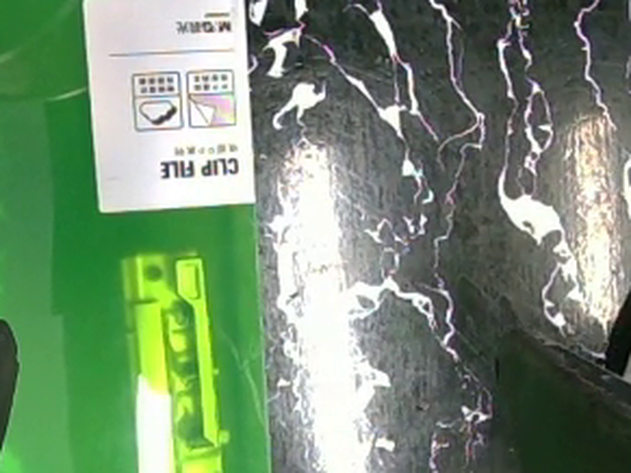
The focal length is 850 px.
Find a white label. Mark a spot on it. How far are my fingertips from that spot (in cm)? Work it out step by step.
Where the fingertips would meet: pixel (256, 356), depth ≈ 14.9 cm
White label: pixel (165, 55), depth ≈ 27.9 cm
Ahead = object depth - fingertip depth = 27.9 - 14.9 = 13.0 cm
Right of the fingertips ≈ -3.2 cm
Down from the fingertips ≈ -8.2 cm
Total distance = √(ahead² + right² + down²) = √(13.0² + (-3.2)² + (-8.2)²) = 15.7 cm
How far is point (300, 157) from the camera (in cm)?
30.6
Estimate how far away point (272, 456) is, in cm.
31.7
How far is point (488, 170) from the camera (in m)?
0.323
